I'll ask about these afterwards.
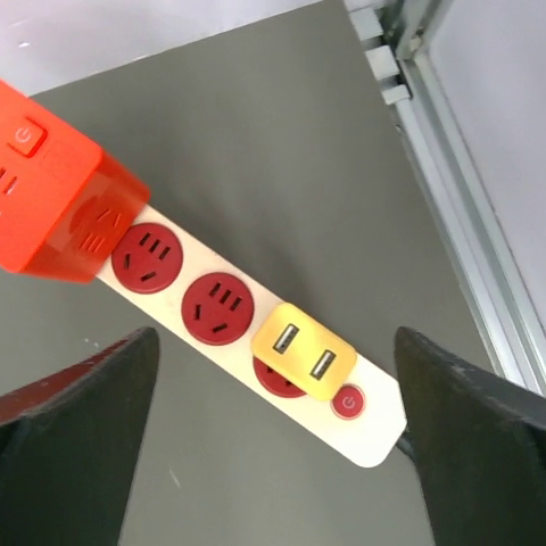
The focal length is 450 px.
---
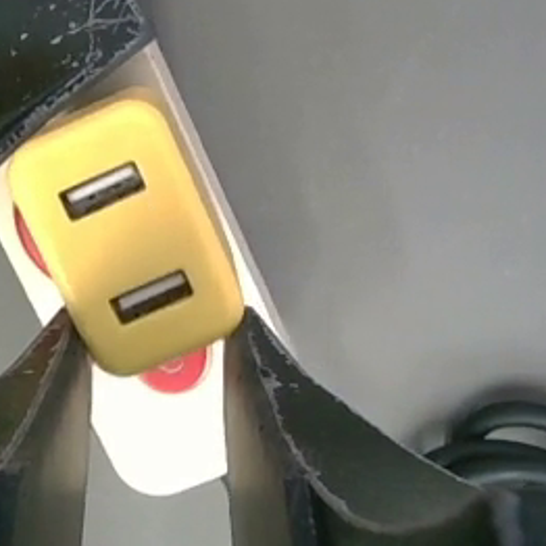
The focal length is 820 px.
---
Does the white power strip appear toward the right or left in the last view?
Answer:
left
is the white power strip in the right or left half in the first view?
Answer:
right
